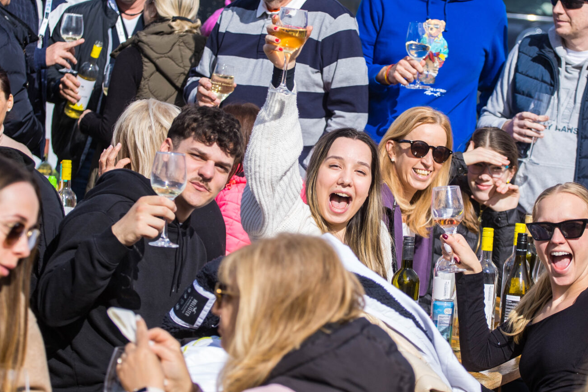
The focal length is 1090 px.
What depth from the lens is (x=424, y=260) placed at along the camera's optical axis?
15.2 feet

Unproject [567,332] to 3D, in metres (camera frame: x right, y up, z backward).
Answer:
(0.94, -0.47, -3.71)

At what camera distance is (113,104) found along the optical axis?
604 centimetres

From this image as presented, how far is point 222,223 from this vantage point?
14.7 feet

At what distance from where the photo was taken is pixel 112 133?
533cm

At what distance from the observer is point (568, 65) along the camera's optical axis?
5.33 metres

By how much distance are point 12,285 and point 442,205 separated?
6.02 ft

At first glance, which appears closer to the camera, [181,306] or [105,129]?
[181,306]

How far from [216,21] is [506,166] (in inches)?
66.5

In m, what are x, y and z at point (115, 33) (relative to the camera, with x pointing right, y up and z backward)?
(-1.07, 0.98, -6.63)

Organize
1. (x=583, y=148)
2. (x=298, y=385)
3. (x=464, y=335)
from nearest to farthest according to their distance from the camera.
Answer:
(x=298, y=385) < (x=464, y=335) < (x=583, y=148)

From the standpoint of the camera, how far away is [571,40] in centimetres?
535

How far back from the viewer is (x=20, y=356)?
2.78m

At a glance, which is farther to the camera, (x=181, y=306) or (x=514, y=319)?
(x=514, y=319)

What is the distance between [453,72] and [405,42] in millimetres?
297

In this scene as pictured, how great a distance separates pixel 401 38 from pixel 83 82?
2.01 metres

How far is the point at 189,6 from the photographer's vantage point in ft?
20.4

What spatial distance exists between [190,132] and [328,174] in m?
0.52

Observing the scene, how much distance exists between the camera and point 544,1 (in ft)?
39.2

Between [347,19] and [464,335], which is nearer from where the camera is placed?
[464,335]

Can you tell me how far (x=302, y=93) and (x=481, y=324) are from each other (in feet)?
5.65

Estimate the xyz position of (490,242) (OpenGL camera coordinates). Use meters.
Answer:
(0.80, -0.19, -4.43)

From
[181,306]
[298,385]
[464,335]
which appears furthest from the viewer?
[464,335]
